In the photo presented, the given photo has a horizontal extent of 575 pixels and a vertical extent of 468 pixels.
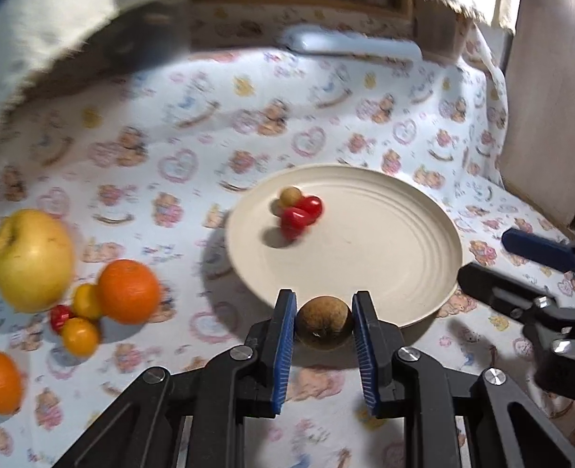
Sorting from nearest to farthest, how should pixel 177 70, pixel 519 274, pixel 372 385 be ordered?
pixel 372 385 → pixel 177 70 → pixel 519 274

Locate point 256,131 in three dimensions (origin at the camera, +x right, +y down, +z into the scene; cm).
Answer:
(-3.0, -9.4, 25.6)

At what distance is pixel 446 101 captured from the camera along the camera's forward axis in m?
0.31

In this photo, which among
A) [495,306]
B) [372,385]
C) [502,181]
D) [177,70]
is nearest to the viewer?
[372,385]

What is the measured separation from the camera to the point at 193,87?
0.20 meters

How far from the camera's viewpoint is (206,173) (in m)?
0.26

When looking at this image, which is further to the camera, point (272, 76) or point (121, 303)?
point (272, 76)

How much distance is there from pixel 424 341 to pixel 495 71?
39.2cm

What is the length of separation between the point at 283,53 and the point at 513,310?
0.825 feet

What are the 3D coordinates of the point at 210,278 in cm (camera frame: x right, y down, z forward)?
(-6.1, 3.5, 22.2)

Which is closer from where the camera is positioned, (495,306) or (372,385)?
(372,385)

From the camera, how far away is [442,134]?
326mm

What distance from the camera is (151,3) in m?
0.15

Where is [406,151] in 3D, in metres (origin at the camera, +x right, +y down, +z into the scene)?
(0.150, -0.104, 0.335)

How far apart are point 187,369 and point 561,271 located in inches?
9.83

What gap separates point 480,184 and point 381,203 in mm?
242

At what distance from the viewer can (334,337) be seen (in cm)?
11.1

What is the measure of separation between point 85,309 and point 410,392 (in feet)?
0.69

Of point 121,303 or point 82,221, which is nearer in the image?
point 121,303

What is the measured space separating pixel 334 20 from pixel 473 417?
426 mm

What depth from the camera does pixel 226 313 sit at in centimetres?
19.8

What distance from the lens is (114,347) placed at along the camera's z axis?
17.1 cm

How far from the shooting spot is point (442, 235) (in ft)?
0.77
